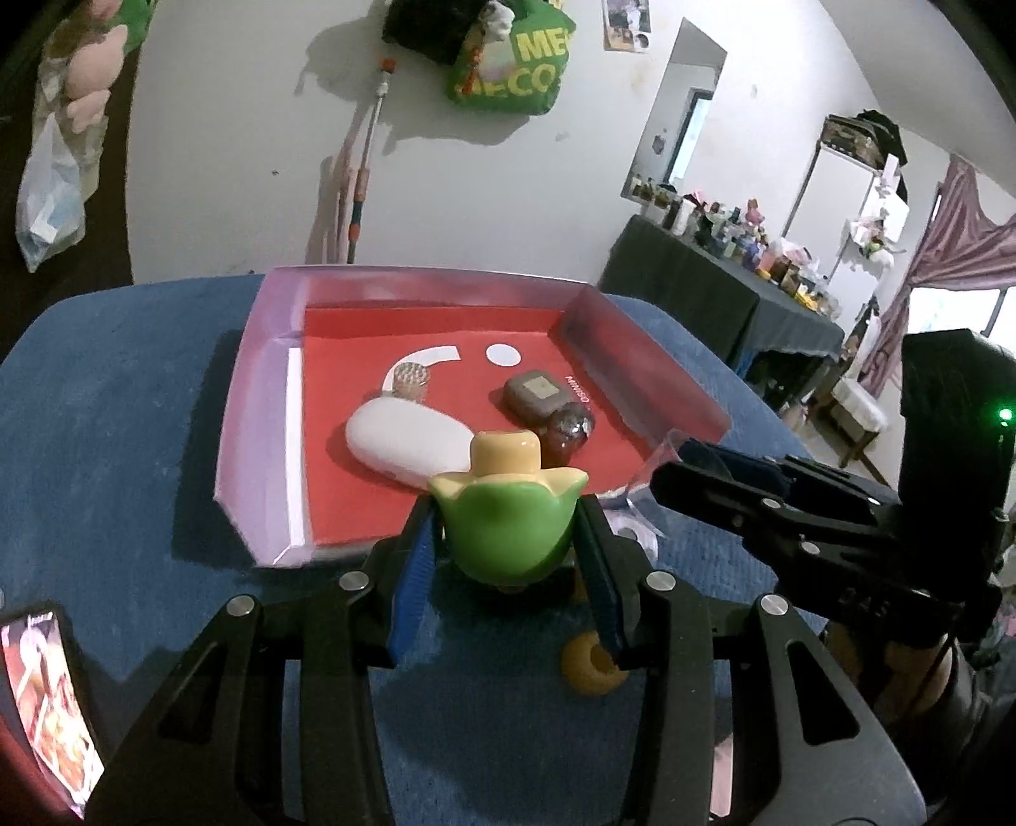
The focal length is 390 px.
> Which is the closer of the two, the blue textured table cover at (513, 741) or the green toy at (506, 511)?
The green toy.
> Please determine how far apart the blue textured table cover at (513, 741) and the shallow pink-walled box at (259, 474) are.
19.8 centimetres.
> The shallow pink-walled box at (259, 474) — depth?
19.6 centimetres.
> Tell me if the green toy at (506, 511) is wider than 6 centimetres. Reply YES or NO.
NO.
